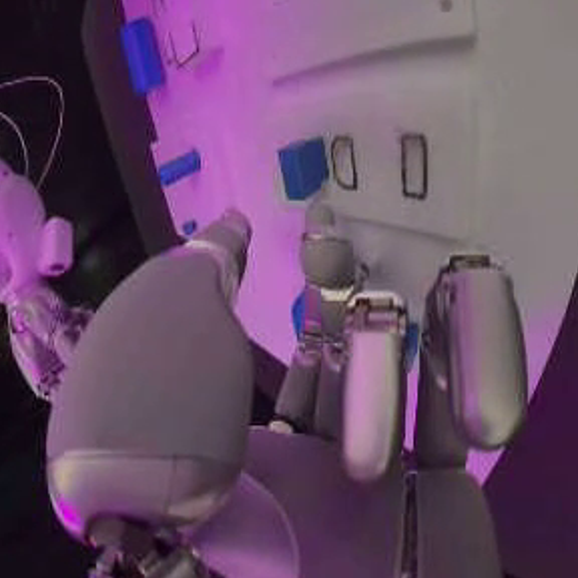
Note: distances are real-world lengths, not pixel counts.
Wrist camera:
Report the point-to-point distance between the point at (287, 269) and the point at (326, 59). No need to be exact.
137 millimeters.
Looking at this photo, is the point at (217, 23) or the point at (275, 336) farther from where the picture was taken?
The point at (275, 336).
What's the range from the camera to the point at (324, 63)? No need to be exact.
114 millimeters.
